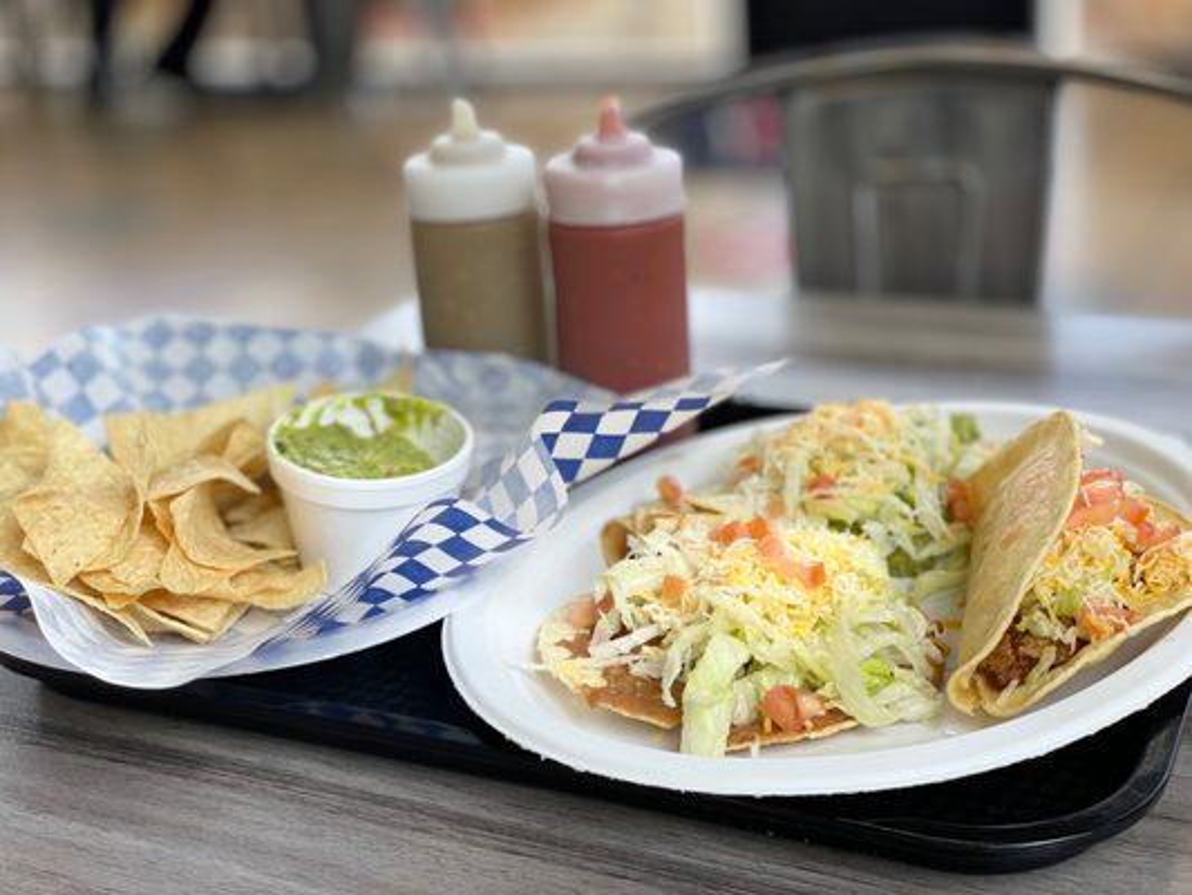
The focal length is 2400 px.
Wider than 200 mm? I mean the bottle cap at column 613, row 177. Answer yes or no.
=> No
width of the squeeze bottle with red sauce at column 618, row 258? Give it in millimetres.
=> 61
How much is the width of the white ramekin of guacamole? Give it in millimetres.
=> 83
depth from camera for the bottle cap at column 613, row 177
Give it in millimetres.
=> 1090
